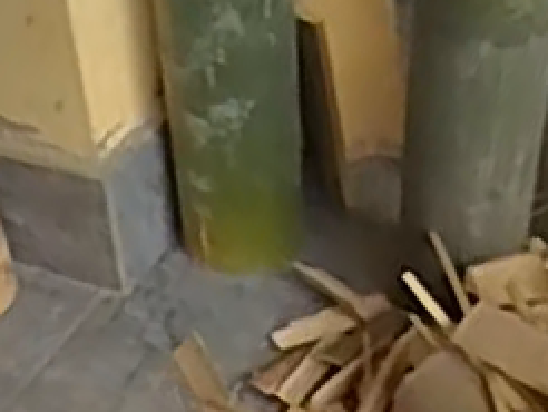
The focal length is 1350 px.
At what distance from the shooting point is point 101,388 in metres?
0.889

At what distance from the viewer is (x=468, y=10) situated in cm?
75.3

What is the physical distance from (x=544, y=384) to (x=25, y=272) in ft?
1.385

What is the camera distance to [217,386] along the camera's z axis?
0.877 meters

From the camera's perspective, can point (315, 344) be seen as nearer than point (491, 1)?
No

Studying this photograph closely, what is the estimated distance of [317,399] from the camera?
0.851 metres

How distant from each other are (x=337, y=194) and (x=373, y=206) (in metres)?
0.029

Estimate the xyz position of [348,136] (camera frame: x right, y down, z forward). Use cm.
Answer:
(5.7, -5.3, 103.3)

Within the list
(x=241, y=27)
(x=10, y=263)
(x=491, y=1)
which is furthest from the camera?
(x=10, y=263)

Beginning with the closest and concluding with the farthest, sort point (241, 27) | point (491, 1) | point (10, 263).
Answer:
1. point (491, 1)
2. point (241, 27)
3. point (10, 263)

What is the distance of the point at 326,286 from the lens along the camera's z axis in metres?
0.949

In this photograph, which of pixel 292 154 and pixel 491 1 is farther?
pixel 292 154

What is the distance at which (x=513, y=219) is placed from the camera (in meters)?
0.843

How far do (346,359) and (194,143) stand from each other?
18.1 centimetres

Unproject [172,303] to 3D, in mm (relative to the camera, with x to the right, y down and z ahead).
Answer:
(-72, 70, 959)

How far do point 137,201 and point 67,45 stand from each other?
0.138 m

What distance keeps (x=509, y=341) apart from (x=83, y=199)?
32.8cm

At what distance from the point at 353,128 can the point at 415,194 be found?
18.6 centimetres

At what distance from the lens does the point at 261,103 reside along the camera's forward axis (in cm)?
90.7

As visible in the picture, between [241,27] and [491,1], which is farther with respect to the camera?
[241,27]

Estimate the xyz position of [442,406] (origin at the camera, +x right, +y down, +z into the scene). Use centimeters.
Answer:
(9.2, 11.0, 74.7)

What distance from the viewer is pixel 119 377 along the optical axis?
89.6cm

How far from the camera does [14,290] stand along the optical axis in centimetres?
97.2
